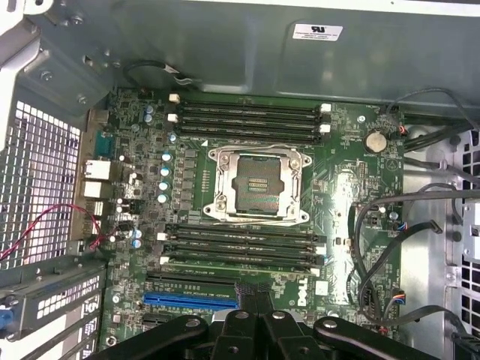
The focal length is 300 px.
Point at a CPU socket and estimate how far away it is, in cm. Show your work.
Pixel: (259, 178)
Edge pixels: (216, 181), (301, 186)
Size in the image = √((301 − 216)² + (186 − 181)²) = 85 px
Real size ≈ 8.3 cm
Depth = focal length × real size / size in the image = 300 × 8.3 / 85 = 29.3 cm
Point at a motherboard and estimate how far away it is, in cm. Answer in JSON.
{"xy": [227, 193], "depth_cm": 28.9}
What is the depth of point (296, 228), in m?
0.288
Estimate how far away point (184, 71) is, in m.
0.269
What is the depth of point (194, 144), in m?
0.299
